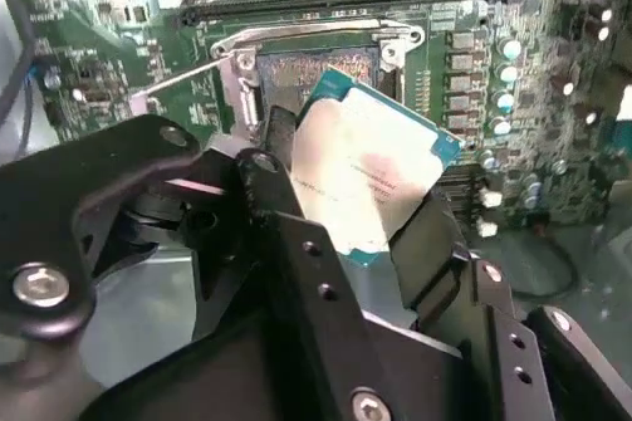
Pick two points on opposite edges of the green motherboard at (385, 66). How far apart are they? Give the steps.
Actual span ~ 28.5 cm
Edge pixels: (39, 66), (615, 66)
Span in the image = 615 - 39 = 576 px
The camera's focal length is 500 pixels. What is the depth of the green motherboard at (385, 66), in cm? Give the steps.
Distance = focal length * actual span / span in the image = 500 * 28.5 / 576 = 24.7 cm
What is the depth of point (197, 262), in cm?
10.7
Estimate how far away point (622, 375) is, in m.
0.21
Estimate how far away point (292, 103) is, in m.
0.25
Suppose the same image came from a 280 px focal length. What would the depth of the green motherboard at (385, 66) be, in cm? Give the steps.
Distance = focal length * actual span / span in the image = 280 * 28.5 / 576 = 13.9 cm
